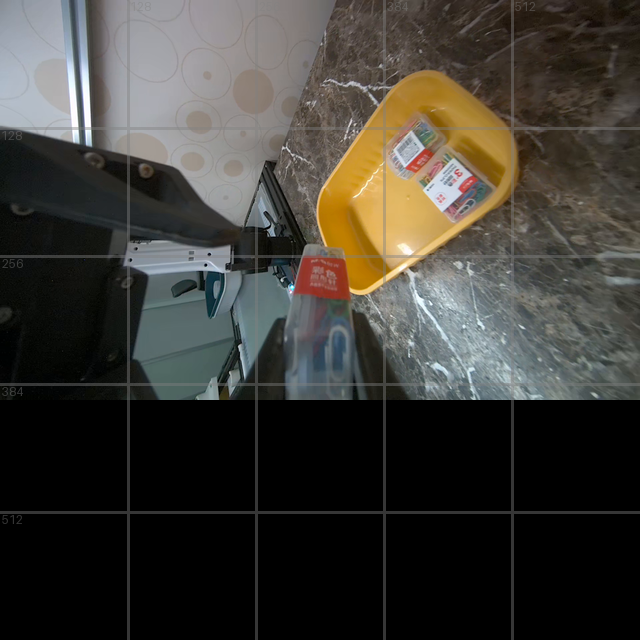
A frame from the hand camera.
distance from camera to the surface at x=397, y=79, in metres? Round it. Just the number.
0.34

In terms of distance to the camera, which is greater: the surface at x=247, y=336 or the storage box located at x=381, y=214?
surface at x=247, y=336

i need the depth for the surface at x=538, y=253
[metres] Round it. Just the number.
0.20

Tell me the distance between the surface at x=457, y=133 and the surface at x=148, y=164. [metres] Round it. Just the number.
0.29

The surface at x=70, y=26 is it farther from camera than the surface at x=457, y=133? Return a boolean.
true

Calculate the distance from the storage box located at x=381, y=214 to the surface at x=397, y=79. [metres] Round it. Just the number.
0.19

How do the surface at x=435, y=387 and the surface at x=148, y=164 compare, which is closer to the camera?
surface at x=148, y=164

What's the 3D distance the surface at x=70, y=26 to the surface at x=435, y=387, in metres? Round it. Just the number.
0.74

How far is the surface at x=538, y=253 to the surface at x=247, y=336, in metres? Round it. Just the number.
0.79

